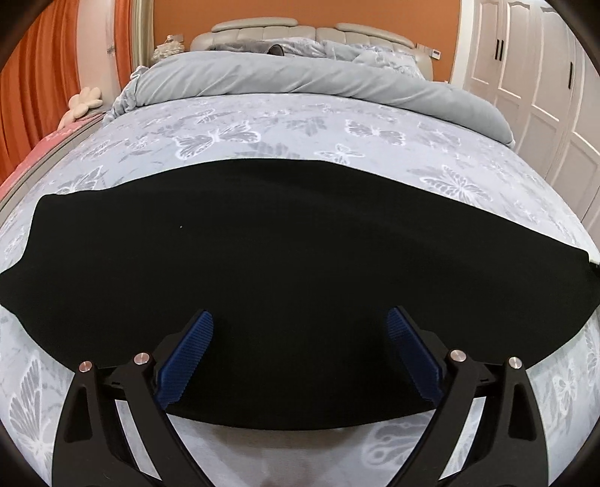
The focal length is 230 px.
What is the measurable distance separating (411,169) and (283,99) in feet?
1.553

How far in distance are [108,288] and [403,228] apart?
0.755 feet

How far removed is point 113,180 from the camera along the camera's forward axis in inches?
9.64

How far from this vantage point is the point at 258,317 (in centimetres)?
12.0

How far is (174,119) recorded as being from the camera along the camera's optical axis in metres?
0.444

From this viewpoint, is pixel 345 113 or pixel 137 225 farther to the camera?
pixel 345 113

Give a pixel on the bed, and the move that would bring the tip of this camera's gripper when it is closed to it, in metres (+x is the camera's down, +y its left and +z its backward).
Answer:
(263, 127), offset (-0.238, 0.062, -0.237)

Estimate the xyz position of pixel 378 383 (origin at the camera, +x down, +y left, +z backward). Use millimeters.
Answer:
(73, -42, -98)

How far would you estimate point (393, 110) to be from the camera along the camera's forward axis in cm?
60.3

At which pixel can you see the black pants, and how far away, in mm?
[285, 255], 149 mm

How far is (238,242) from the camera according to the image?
15.5 cm

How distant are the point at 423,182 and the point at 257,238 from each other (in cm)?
22.8

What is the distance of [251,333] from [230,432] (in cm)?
5.7

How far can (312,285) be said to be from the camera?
136mm

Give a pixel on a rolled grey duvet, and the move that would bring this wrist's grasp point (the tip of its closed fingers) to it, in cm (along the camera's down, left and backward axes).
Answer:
(308, 82), offset (-57.6, -3.2, -51.1)

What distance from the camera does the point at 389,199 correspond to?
7.67 inches

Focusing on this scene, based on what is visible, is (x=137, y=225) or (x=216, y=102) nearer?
(x=137, y=225)

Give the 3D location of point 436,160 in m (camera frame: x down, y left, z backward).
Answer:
(-0.140, -0.234, -0.324)

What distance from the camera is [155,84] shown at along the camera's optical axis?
24.22 inches

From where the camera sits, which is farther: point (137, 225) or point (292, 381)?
point (137, 225)
